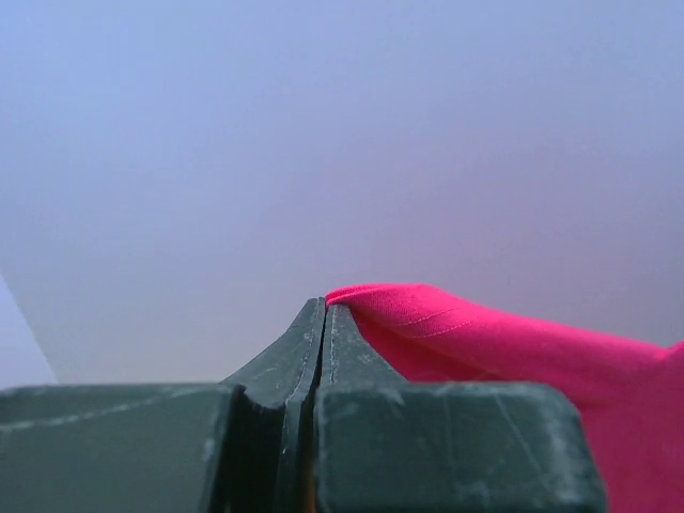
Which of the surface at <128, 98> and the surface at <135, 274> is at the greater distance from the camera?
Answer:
The surface at <135, 274>
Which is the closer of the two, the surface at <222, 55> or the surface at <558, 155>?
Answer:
The surface at <222, 55>
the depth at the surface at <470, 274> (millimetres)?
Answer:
606 mm
